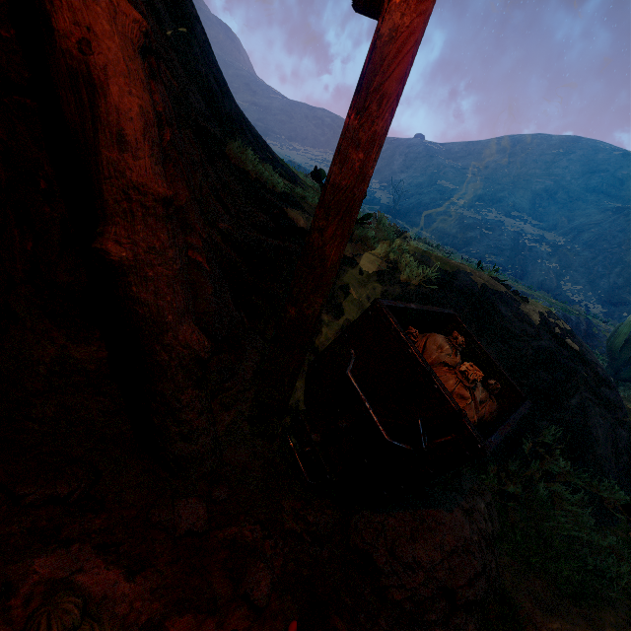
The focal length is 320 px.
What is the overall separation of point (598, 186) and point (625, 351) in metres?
67.2

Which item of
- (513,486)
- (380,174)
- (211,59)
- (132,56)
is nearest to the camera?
(132,56)

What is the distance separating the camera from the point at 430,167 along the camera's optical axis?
69.5 meters

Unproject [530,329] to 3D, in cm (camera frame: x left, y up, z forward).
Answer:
(-330, -22, 483)

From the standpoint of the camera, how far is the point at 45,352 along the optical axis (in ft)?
6.22

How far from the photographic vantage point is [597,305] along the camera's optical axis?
35.4 m

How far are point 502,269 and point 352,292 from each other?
43384 mm

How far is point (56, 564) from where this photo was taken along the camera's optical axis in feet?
4.18

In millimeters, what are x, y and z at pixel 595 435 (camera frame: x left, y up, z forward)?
(-3747, -1600, 4215)

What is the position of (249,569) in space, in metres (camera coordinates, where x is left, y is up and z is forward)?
(0.30, -1.18, 1.46)

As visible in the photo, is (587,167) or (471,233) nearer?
(471,233)

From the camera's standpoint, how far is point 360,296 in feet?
11.9

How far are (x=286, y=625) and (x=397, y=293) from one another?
130 inches

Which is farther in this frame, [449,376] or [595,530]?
[595,530]

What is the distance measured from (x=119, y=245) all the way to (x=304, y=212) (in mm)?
2944

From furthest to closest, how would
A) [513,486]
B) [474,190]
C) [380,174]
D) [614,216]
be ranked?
[380,174] → [474,190] → [614,216] → [513,486]

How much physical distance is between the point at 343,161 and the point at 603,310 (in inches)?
1790

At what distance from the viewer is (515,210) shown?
189 ft

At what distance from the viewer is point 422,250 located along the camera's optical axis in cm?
532

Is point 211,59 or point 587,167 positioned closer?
point 211,59

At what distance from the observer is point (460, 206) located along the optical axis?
2229 inches

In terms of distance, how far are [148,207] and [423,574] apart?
2493mm

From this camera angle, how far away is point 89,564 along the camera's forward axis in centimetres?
132
